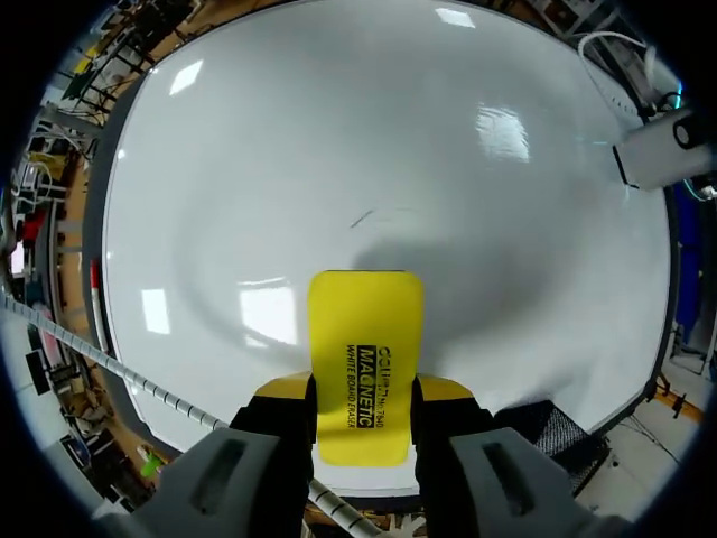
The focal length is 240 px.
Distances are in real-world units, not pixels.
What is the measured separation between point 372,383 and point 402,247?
87 millimetres

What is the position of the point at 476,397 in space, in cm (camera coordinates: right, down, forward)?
(8.9, 9.7, 15.3)

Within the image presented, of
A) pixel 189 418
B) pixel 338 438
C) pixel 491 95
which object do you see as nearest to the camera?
pixel 338 438

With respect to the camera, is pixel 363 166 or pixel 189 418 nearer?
pixel 363 166

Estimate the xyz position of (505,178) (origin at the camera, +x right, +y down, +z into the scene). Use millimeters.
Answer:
(103, -70, 140)

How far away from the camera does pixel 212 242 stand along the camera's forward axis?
153 millimetres

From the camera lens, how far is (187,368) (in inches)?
6.39

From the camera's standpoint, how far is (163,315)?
0.160m

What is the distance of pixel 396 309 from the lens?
0.300 feet

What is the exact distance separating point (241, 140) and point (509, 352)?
266 mm

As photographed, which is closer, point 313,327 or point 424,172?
point 313,327

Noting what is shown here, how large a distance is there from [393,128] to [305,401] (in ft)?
0.551

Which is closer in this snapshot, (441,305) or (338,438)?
(338,438)

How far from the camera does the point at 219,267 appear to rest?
15.4 cm

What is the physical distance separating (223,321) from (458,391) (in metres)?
0.165

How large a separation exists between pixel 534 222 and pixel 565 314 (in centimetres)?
8.4

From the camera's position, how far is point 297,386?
0.280 ft

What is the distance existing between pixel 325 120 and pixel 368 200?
7.1 cm

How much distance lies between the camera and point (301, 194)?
0.148 metres

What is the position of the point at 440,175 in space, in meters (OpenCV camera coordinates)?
(0.051, -0.066, 0.143)

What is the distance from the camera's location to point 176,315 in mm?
159

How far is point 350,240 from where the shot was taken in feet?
0.487

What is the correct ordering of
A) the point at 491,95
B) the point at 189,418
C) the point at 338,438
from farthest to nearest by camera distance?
the point at 189,418
the point at 491,95
the point at 338,438
